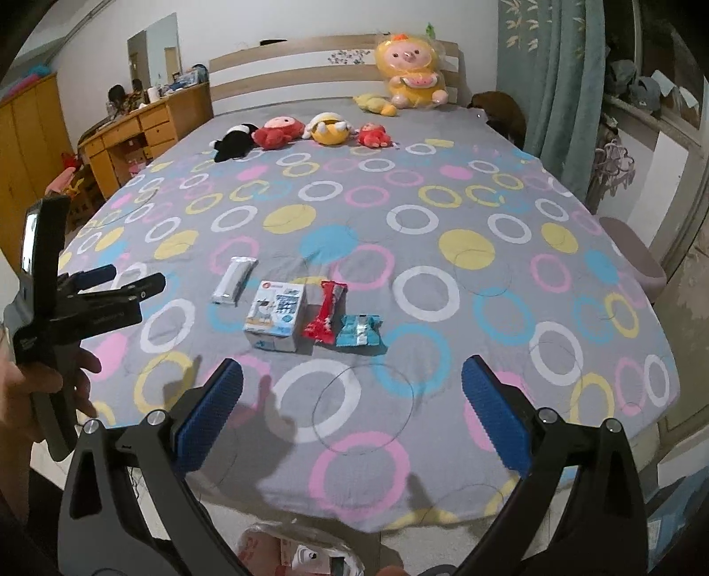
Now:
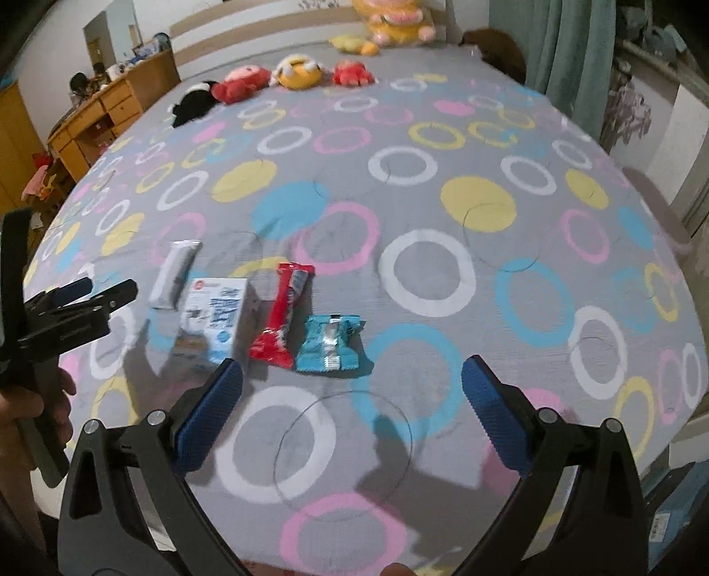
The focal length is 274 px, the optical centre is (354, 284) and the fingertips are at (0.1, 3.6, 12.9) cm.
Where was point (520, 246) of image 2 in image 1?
[494, 280]
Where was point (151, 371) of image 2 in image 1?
[209, 348]
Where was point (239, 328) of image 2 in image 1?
[297, 315]
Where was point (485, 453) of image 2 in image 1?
[465, 408]
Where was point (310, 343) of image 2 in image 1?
[347, 327]
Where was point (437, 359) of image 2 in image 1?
[431, 347]
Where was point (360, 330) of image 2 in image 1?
[379, 326]
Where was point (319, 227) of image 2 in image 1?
[351, 258]
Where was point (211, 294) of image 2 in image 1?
[277, 292]
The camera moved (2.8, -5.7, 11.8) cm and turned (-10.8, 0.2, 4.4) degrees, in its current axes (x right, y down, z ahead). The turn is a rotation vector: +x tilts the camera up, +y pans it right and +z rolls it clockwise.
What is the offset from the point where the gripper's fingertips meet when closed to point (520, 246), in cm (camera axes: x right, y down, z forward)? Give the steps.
In image 1: (494, 280)
Lens distortion: too large to triangulate
Depth ≈ 28.3 cm
Right of the camera ≈ 19.9 cm
Down from the camera ≈ -4.6 cm
Offset = (right, down, depth) - fingertips = (19.9, -4.6, 28.3) - (0.1, 3.6, 12.9) = (19.8, -8.2, 15.4) cm
Between the fingers? no
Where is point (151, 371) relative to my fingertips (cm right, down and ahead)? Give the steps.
In image 1: (209, 348)
Lens distortion: too large to triangulate
Depth ≈ 22.8 cm
Right of the camera ≈ -22.4 cm
Down from the camera ≈ 9.6 cm
Offset = (right, down, depth) - fingertips = (-22.4, 9.6, 22.8) - (0.1, 3.6, 12.9) = (-22.5, 6.0, 9.9) cm
Between the fingers? no
